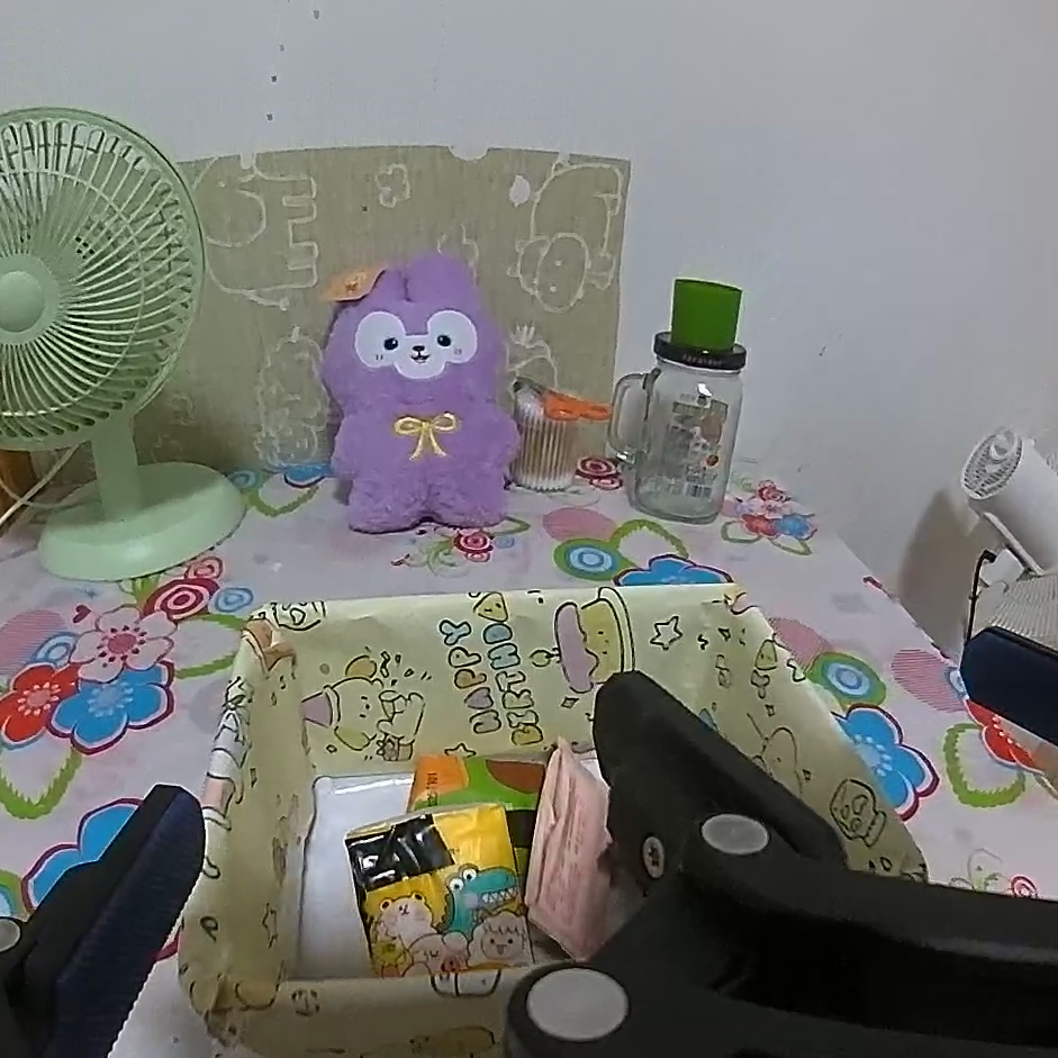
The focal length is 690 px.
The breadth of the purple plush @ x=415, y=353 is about 12 centimetres.
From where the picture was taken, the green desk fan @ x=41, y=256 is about 29 centimetres away.
